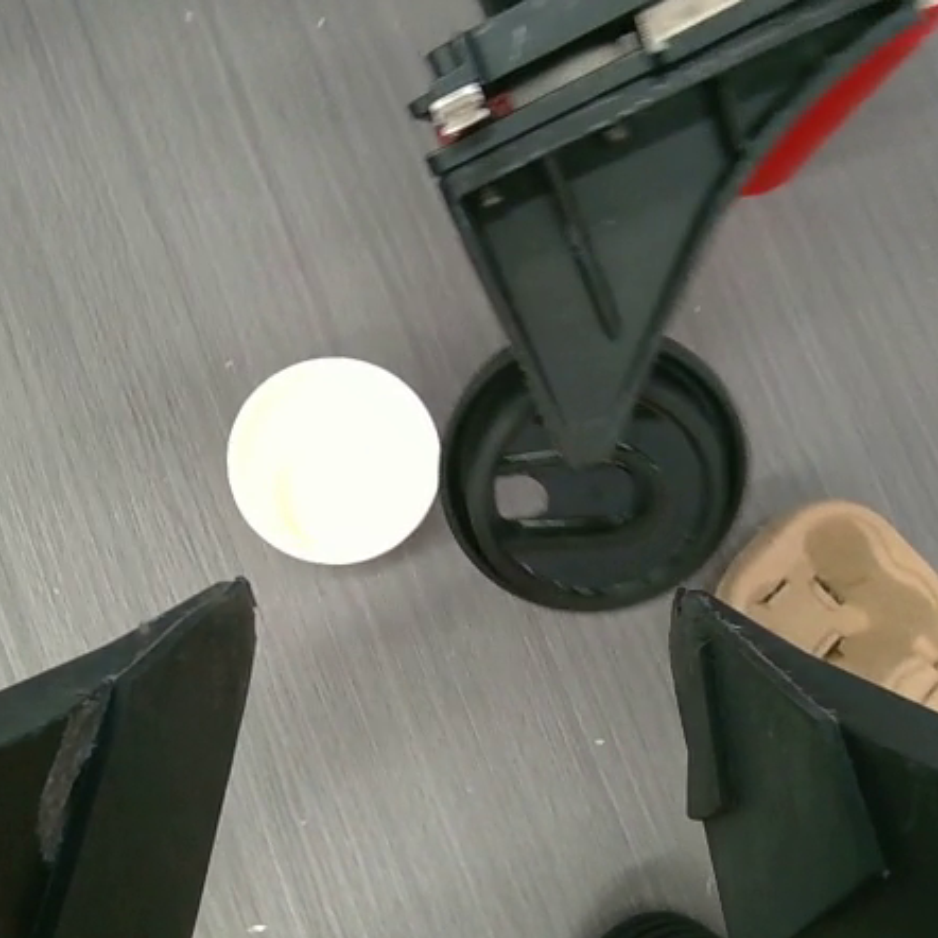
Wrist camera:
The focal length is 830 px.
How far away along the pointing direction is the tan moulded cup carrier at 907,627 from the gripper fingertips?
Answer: About 5.6 inches along the axis.
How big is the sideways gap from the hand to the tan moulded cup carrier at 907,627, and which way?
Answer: 8.8 inches to the right, more or less.
